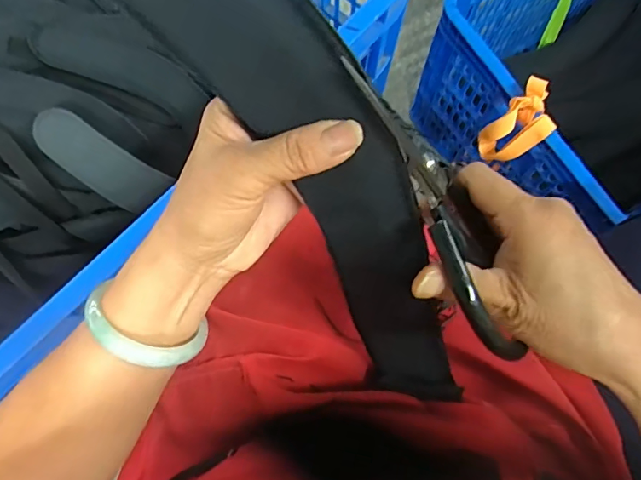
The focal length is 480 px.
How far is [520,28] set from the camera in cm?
84.6

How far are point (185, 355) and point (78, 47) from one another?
0.60 metres

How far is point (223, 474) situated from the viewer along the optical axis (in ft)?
1.04

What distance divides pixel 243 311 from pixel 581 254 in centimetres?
25.3

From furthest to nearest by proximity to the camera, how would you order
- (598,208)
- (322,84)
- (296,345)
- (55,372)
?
(598,208)
(296,345)
(55,372)
(322,84)

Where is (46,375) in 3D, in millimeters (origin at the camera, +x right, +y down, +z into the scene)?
(-156, 77, 272)

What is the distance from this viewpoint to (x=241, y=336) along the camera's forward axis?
0.38 meters

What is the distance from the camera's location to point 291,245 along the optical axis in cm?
38.6

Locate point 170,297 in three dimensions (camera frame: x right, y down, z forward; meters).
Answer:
(-0.082, 0.031, 0.261)

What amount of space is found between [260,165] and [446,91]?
64.9 cm

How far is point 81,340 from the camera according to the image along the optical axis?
27.3cm

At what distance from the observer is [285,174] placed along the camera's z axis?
221 mm

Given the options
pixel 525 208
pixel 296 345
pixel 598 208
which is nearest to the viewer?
pixel 525 208

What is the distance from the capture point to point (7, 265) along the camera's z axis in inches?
27.57

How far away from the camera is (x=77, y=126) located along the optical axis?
639 millimetres

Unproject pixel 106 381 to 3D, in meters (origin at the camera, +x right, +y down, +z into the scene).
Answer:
(-0.122, 0.081, 0.273)

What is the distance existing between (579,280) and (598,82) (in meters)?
0.74

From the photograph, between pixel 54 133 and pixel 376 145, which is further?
pixel 54 133

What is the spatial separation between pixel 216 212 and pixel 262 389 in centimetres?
18.5

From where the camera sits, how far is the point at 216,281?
10.64 inches

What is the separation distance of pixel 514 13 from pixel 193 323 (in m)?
0.76

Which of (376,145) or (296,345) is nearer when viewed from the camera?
(376,145)

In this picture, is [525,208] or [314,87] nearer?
[314,87]
